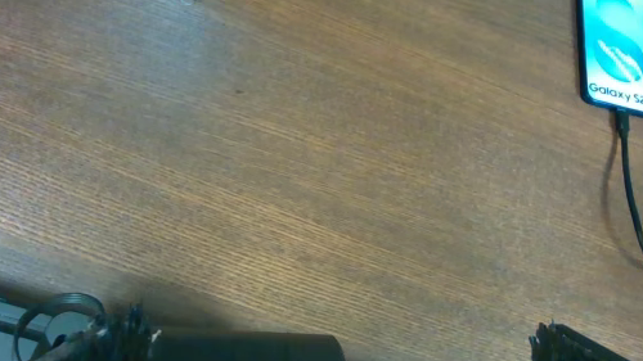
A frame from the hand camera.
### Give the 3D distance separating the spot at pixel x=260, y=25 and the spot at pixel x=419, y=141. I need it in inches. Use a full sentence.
The estimated distance from the spot at pixel x=419, y=141 to the spot at pixel x=260, y=25 is 5.9 inches.

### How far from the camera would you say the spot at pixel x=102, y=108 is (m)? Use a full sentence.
The distance from the camera to the spot at pixel x=102, y=108 is 0.280 meters.

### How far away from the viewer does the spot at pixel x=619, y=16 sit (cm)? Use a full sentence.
Looking through the camera, the spot at pixel x=619, y=16 is about 38.6 centimeters away.

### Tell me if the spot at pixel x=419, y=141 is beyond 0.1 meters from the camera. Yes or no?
Yes.

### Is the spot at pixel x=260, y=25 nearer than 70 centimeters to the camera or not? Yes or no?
Yes.

